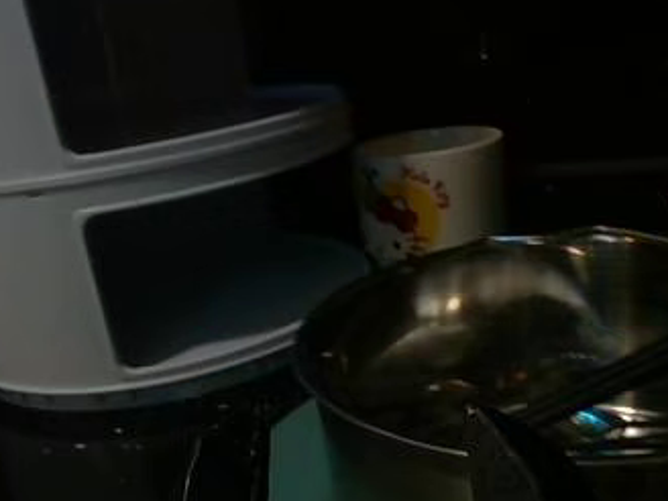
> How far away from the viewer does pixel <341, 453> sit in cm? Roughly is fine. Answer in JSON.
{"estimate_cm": 21}
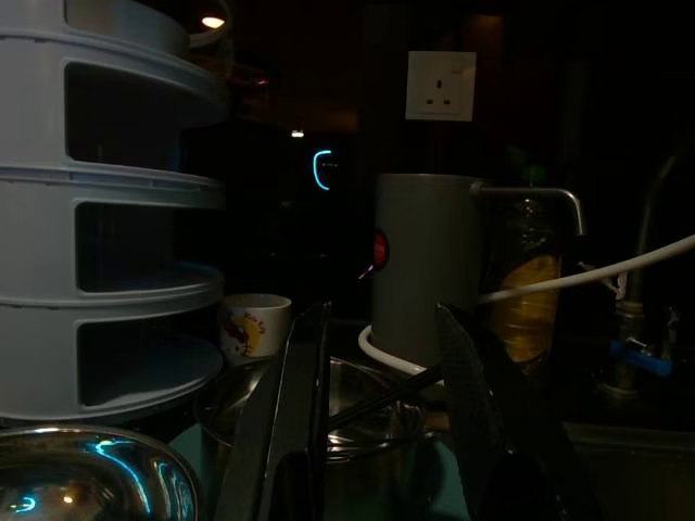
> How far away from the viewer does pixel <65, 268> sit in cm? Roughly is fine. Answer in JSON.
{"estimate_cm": 35}
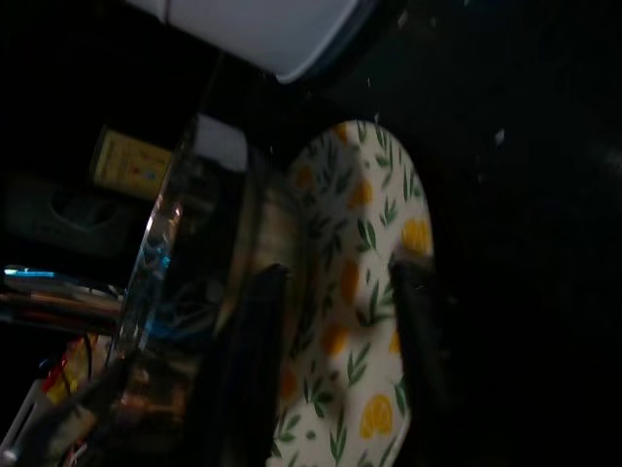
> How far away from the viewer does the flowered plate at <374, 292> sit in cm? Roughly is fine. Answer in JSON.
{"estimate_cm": 14}
